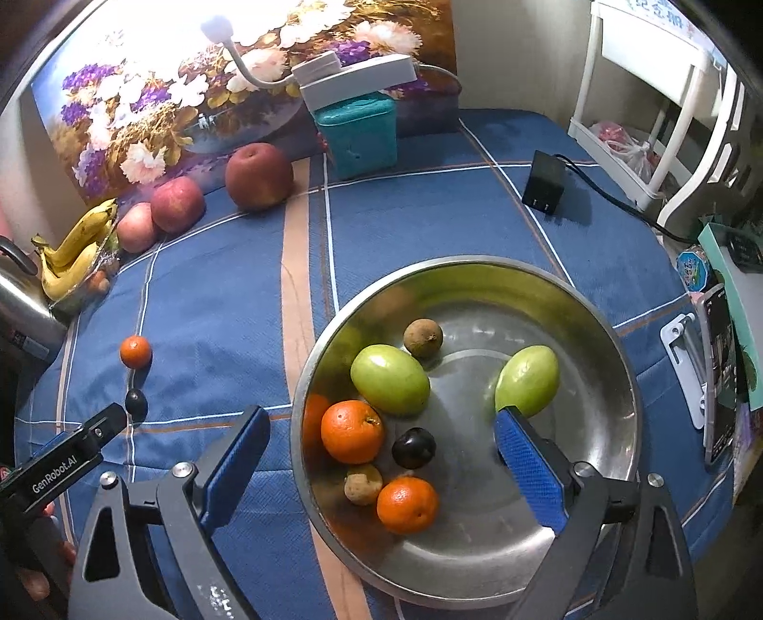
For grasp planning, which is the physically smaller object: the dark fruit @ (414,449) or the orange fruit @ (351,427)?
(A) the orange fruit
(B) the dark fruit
B
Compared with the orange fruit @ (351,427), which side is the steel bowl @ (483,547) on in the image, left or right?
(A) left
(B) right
B
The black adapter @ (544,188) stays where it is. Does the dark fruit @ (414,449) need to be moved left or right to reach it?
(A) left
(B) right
B
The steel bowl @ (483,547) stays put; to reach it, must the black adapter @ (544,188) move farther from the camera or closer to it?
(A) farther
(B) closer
B
